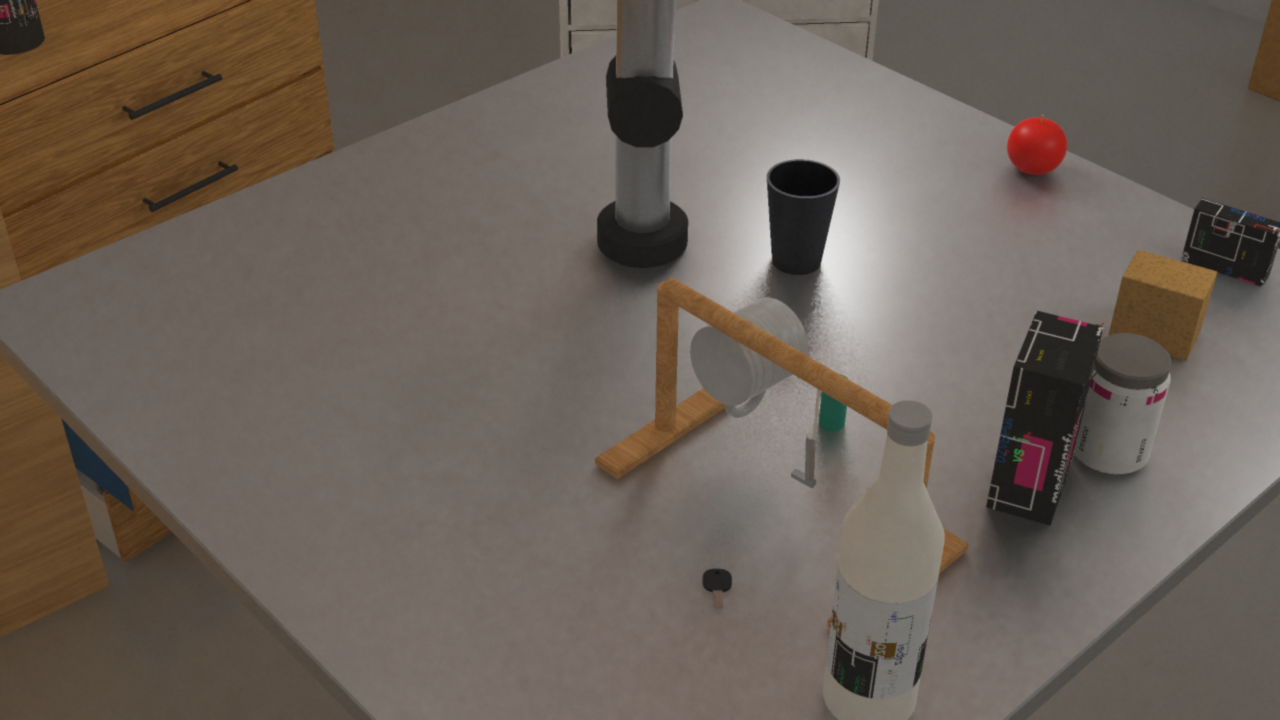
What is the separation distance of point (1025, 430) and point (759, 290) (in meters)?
0.421

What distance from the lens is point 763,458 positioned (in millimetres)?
1524

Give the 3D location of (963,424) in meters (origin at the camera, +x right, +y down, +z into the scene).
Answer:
(0.319, 0.064, 1.565)

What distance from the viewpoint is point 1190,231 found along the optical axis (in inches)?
69.49

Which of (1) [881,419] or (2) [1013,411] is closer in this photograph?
(1) [881,419]

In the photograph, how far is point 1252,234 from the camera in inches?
67.88

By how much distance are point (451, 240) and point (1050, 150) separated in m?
0.718

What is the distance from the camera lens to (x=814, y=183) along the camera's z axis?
1.757 m

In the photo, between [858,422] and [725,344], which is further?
[858,422]

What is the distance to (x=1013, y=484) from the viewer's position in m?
1.443

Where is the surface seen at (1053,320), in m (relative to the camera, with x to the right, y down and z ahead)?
(0.370, -0.035, 1.421)

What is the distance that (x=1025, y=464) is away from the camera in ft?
4.673

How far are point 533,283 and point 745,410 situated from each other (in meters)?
0.361

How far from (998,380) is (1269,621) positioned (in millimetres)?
1287

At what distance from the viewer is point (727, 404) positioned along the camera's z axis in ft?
4.740

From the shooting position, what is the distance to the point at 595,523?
4.766ft

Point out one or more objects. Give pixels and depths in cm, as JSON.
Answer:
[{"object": "hex key", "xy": [809, 464], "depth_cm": 139.9}, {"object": "box", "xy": [1043, 416], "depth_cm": 138.6}]

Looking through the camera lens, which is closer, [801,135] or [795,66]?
[801,135]
